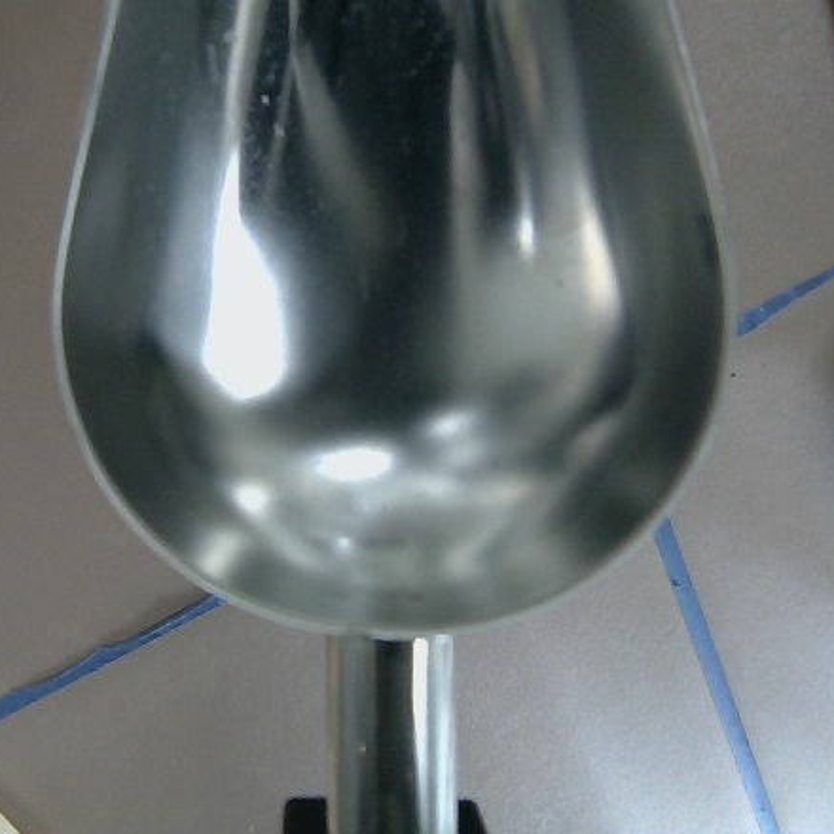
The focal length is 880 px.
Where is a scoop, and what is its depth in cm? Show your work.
Location: (391, 304)
Opposite edges: (65, 379), (717, 379)
Size in pixels = 717 - 65 = 652 px
Actual size: about 10.0 cm
Depth = focal length * actual size / size in pixels = 880 * 10.0 / 652 = 13.5 cm
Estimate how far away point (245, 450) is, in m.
0.12
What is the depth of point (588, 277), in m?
0.13
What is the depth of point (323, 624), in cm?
10.8
